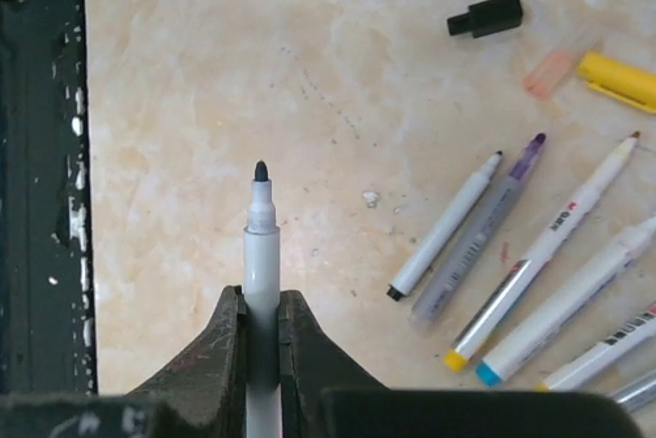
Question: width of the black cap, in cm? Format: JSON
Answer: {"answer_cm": 1.6}

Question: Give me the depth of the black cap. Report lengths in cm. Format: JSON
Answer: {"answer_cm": 24.1}

